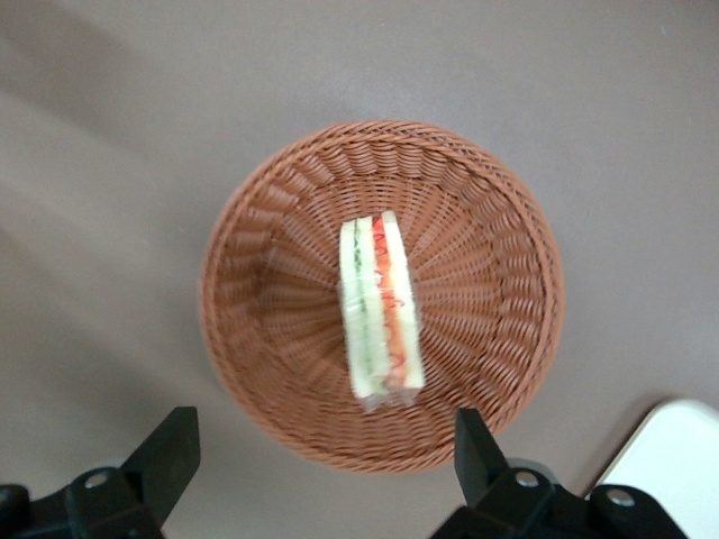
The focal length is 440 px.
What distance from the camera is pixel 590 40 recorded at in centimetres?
36.5

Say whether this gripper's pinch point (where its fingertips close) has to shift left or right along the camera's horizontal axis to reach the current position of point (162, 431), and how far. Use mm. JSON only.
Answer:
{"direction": "left", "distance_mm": 47}

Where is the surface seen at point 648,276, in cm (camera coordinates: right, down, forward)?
(26.3, 0.1, 39.7)

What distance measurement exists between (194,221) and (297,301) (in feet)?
0.390

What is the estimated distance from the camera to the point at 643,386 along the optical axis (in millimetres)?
414

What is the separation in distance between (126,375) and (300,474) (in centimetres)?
19.7

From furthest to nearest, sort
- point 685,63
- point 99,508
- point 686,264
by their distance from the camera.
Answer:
point 686,264
point 685,63
point 99,508

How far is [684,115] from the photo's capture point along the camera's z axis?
14.69 inches

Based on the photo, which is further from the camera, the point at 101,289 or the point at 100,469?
the point at 101,289

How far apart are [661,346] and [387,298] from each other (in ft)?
0.941

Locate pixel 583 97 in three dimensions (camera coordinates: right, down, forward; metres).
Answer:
(0.190, -0.154, 0.373)

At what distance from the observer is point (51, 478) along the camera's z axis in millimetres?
443

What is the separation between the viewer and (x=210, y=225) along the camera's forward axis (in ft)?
1.306

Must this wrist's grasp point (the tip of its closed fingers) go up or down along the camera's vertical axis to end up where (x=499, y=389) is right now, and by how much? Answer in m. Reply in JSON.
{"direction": "down", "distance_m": 0.045}

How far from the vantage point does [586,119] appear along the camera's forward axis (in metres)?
0.376

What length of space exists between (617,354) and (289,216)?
33.1 centimetres

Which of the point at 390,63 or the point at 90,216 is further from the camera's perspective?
the point at 90,216

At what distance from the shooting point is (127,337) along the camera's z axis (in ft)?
1.367

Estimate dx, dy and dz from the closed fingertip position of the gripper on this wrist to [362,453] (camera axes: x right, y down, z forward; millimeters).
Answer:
(12, 104, 218)

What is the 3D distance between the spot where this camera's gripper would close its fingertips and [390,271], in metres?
0.166

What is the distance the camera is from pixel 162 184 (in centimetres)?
39.3

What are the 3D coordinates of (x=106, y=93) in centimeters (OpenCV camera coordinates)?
(-22.6, -16.0, 38.1)

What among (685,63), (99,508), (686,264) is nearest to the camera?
(99,508)

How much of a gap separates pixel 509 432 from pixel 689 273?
222 millimetres

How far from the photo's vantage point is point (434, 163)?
347 millimetres

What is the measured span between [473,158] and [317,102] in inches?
5.76

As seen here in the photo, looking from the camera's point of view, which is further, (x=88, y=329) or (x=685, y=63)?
(x=88, y=329)
